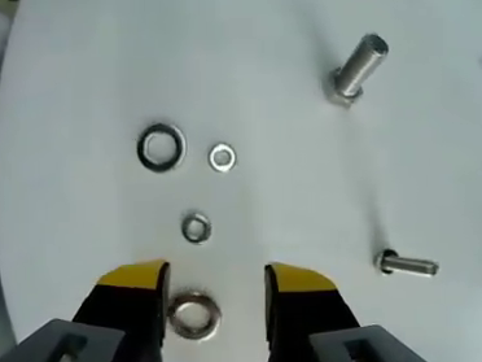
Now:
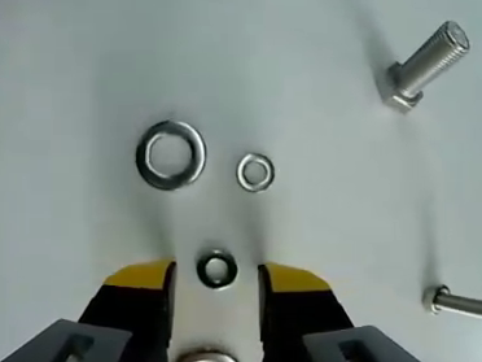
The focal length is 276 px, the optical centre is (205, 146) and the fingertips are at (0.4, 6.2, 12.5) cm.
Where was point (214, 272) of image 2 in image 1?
[194, 230]
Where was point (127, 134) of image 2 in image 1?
[128, 132]
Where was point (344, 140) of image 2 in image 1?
[292, 132]
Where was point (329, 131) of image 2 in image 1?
[281, 125]
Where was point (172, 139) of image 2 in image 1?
[163, 137]
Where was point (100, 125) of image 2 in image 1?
[109, 128]
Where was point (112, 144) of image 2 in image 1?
[116, 141]
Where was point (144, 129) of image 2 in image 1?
[141, 128]
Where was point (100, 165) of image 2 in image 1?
[111, 157]
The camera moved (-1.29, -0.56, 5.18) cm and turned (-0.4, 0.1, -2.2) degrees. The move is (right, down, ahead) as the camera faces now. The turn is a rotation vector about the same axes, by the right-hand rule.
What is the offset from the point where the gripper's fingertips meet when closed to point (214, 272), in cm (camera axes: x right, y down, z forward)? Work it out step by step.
Match in image 1: (194, 230)
Lens distortion: too large to triangulate
Depth by eye ≈ 11.8 cm
Right of the camera ≈ 0.4 cm
Down from the camera ≈ 5.8 cm
Offset = (right, down, depth) - fingertips = (0.4, 5.8, 11.8) - (0.4, 6.2, 12.5) = (0.0, -0.4, -0.7) cm
Is that point where the fingertips would close? yes
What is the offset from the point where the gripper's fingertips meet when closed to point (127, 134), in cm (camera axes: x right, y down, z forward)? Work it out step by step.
Match in image 1: (128, 132)
Lens distortion: small
Without the rotation = (128, 132) rotated by (0.4, -0.1, 2.2) degrees = (128, 127)
Parallax in y = 127 - 134 = -7 px, too small to triangulate
Depth by eye ≈ 13.8 cm
Right of the camera = (x - centre x) × depth / focal length = (127 - 205) × 13.8 / 276 = -3.9 cm
Down from the camera = (y - centre y) × depth / focal length = (134 - 146) × 13.8 / 276 = -0.6 cm
Offset = (right, down, depth) - fingertips = (-3.9, -0.6, 13.8) - (0.4, 6.2, 12.5) = (-4.3, -6.8, 1.3) cm
Is that point where the fingertips would close? no
